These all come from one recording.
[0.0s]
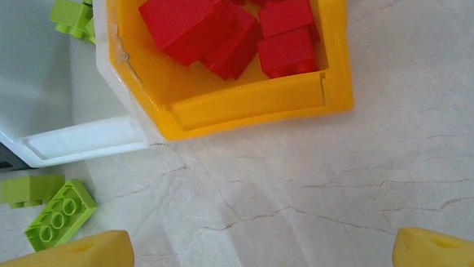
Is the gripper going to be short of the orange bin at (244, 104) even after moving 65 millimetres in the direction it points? yep
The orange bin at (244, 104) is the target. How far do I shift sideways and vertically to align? 9 millimetres left / 1 millimetre up
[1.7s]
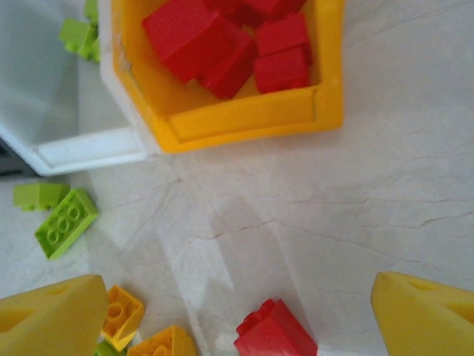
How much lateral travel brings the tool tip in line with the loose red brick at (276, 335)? 23 millimetres right
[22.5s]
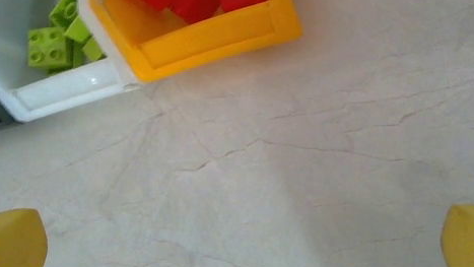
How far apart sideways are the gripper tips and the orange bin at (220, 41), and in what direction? 12 millimetres left
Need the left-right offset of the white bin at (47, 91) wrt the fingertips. 146 millimetres left
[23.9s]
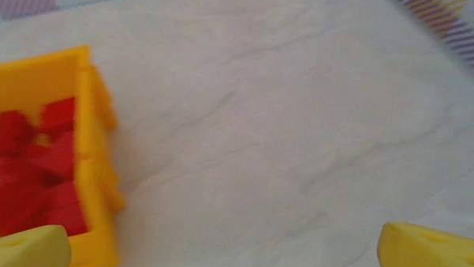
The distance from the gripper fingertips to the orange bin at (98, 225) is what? 130 millimetres
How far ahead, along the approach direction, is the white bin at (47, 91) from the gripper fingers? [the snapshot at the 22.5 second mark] 198 millimetres
